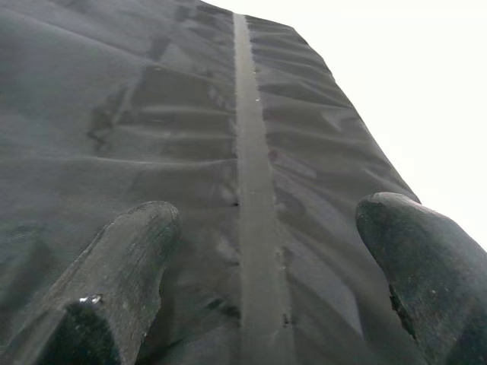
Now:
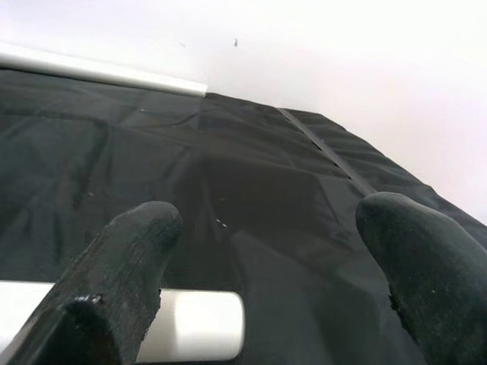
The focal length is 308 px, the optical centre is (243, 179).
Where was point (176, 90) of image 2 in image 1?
out of view
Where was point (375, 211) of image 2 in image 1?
on the gripper
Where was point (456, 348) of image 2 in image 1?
on the gripper
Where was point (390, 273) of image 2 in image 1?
on the gripper
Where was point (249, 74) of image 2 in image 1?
out of view
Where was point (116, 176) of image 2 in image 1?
out of view
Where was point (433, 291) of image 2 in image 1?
on the gripper
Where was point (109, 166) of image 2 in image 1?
out of view
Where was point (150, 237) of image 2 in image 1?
on the gripper
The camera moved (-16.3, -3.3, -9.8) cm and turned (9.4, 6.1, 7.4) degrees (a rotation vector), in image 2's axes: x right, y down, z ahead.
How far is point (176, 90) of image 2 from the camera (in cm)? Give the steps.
Match in image 1: out of view, so can't triangulate
Estimated depth ≈ 60.7 cm
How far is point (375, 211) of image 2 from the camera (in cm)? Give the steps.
Match in image 1: it moves with the camera, so can't triangulate
Estimated depth ≈ 9.0 cm
